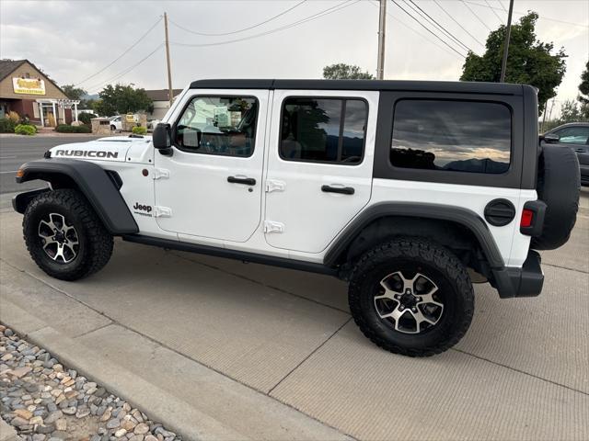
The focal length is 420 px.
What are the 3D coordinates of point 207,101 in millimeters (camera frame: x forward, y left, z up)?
(3422, 705, 967)

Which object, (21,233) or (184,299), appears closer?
(184,299)

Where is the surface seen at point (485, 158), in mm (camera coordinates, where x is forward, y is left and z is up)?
(2729, -1235, 402)

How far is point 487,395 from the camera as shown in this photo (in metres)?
2.56

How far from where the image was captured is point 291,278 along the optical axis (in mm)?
4277

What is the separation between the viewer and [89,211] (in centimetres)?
369

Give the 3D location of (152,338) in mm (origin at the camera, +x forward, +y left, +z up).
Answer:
(3035, 1023, -851)

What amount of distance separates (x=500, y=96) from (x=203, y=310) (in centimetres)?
270

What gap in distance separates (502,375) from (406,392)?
73 centimetres

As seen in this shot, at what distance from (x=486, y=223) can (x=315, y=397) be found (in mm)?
1528

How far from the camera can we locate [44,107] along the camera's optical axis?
4850cm

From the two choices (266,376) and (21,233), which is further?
(21,233)

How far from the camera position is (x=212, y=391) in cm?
247

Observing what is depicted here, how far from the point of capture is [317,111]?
3076 mm

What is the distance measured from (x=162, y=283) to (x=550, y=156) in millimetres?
3388

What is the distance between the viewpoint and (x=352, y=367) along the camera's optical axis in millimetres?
2789

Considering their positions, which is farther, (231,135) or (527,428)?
(231,135)

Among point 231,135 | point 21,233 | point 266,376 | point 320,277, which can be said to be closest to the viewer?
point 266,376

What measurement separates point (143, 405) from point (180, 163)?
1.88m

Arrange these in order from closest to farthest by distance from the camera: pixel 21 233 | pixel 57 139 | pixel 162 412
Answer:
1. pixel 162 412
2. pixel 21 233
3. pixel 57 139

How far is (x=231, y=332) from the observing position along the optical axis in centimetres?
318

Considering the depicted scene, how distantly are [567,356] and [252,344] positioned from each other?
2.25m

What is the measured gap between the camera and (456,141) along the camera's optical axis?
278 centimetres
